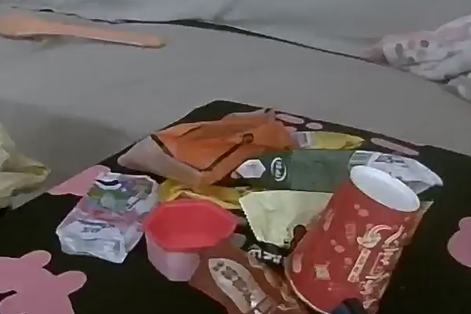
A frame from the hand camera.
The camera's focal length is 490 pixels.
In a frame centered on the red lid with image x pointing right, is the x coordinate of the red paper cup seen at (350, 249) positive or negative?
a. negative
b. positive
b

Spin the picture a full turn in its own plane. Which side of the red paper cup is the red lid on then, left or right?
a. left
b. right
a

